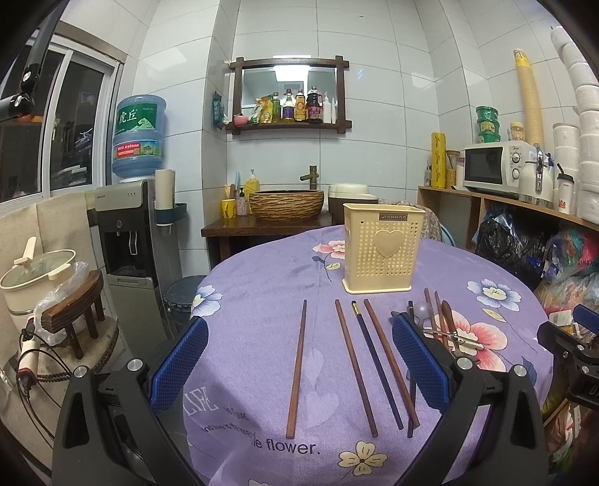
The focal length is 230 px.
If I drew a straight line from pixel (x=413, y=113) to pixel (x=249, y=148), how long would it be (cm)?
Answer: Roughly 115.4cm in a straight line.
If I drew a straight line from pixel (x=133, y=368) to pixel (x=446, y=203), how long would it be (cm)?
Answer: Roughly 169.6cm in a straight line.
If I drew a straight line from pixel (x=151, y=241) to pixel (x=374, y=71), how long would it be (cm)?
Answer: Roughly 167.7cm in a straight line.
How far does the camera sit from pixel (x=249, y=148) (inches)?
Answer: 52.0in.
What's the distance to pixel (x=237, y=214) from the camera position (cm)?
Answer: 129.7cm from the camera.
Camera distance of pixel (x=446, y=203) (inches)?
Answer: It's about 52.2in away.
